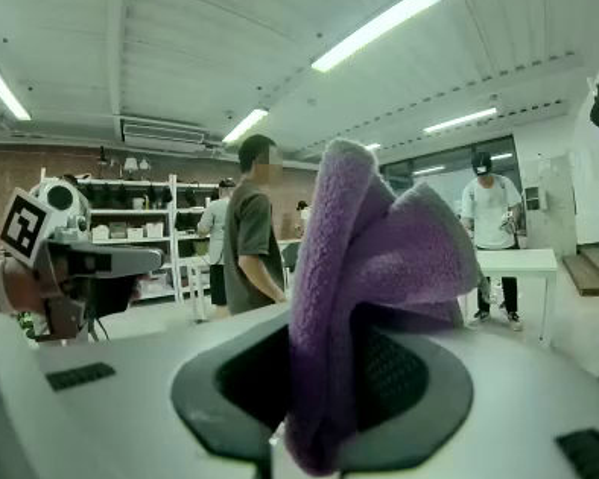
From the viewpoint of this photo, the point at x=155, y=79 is 2.12 m away.
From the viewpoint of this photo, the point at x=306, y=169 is 5.64 m away.
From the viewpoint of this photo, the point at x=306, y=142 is 4.72 m away.
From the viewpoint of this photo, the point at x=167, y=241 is 3.65 m away.
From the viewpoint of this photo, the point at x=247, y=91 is 2.59 m away.
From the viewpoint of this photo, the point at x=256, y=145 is 1.01 m away.
